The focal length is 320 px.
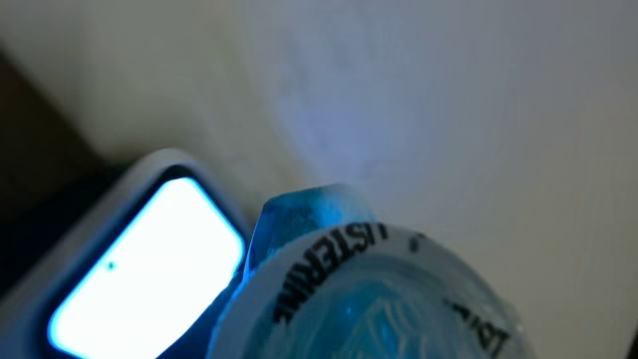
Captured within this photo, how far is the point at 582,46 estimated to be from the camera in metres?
0.157

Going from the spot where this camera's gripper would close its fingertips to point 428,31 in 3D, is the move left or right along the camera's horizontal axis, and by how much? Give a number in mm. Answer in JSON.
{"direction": "right", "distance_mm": 54}

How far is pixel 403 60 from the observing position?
165 mm

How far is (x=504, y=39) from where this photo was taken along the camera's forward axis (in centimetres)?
15.7

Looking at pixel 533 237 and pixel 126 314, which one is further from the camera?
pixel 533 237

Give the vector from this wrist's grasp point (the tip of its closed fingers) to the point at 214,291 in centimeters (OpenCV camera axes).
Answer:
(-5.1, 2.3, 6.8)

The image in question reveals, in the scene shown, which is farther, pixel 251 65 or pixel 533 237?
pixel 533 237

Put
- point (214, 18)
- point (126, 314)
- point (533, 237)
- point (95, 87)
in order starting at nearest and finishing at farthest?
1. point (126, 314)
2. point (214, 18)
3. point (95, 87)
4. point (533, 237)

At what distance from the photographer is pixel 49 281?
0.100m

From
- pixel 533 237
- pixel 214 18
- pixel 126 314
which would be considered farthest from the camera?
pixel 533 237

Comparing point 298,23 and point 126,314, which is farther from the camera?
point 298,23

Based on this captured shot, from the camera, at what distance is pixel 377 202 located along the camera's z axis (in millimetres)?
225

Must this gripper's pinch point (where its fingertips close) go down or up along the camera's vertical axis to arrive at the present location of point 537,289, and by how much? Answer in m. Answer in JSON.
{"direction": "down", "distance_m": 0.062}

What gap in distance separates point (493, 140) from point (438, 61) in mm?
63

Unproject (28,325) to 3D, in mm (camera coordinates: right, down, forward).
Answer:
(-85, 43, 94)

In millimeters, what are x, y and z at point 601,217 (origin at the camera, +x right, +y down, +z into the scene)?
(200, 28, 224)

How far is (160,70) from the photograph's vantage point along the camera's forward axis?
0.172m

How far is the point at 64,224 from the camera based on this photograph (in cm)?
11.3

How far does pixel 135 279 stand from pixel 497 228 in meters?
0.232

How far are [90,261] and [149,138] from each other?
0.106 m

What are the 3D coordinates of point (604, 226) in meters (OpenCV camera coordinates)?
(0.207, 0.035, 0.229)

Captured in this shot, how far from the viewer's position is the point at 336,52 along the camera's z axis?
16.4 cm

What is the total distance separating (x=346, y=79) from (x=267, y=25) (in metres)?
0.048

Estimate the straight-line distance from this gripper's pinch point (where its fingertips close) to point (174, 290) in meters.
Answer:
0.080

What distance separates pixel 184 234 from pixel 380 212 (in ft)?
0.442

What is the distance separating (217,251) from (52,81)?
134 millimetres

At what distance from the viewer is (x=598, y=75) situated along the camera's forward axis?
0.542ft
